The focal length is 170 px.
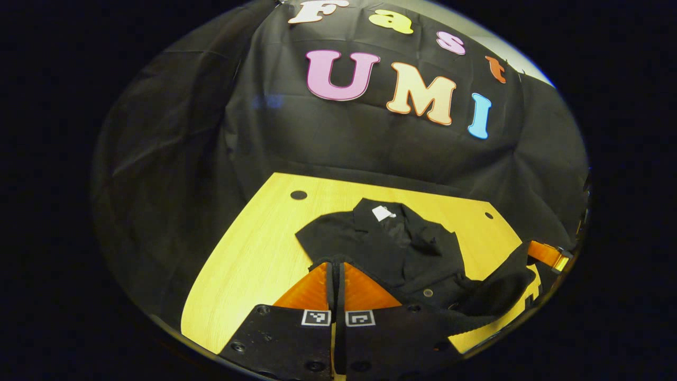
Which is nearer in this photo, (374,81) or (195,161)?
(195,161)

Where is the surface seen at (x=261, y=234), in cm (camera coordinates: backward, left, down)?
(-33.2, 16.9, 10.5)

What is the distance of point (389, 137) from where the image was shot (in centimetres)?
67.8

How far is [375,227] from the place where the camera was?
392 mm

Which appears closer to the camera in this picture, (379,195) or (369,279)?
(369,279)

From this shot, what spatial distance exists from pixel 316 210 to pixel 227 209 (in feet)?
1.807

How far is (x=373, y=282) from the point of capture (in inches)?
3.92

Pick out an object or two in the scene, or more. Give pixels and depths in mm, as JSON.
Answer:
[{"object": "yellow wooden table", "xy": [254, 259], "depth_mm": 270}, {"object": "black buttoned garment", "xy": [391, 248], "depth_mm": 330}]

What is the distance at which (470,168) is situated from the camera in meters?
0.705

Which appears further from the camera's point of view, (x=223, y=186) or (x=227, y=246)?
(x=223, y=186)

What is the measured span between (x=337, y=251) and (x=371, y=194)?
307 mm

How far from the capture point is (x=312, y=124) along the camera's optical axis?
0.670 metres

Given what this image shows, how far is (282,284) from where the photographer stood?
23.7cm

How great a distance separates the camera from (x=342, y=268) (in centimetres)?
11.9

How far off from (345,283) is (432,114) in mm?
792

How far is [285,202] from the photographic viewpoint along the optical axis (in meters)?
0.457

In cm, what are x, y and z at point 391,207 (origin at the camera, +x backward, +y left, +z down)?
(-48.5, -16.1, 5.0)

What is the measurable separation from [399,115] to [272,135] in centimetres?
58.3
